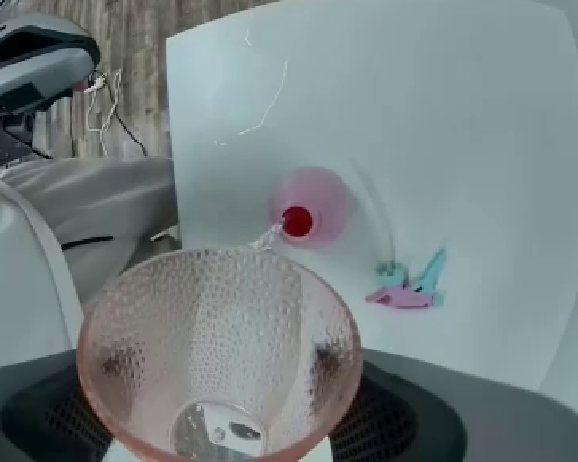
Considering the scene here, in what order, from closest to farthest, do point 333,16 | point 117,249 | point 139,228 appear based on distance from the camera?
point 333,16 < point 117,249 < point 139,228

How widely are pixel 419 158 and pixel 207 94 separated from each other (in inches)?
10.88

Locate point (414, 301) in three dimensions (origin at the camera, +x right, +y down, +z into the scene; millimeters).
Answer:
(154, 83, 288)

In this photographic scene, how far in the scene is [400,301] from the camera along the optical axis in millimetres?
291

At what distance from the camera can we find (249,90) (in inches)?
11.12

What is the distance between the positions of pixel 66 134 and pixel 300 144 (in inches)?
79.28

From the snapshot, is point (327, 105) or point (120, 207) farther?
point (120, 207)

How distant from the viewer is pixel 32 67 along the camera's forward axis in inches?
3.17

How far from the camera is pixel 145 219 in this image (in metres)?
0.365

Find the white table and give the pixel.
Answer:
(435, 94)

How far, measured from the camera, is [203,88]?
0.291 meters

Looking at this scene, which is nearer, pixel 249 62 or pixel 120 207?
pixel 249 62

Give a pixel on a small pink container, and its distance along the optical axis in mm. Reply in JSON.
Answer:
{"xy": [311, 214], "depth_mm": 159}

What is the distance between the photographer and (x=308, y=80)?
27.0 centimetres

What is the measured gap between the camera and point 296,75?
0.271 meters

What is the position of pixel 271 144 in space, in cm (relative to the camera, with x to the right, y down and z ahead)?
(-1.9, -10.8, 29.3)

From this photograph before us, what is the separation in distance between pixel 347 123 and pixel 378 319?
24.3 centimetres

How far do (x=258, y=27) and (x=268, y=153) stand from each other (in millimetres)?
171

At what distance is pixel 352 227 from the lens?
296 millimetres
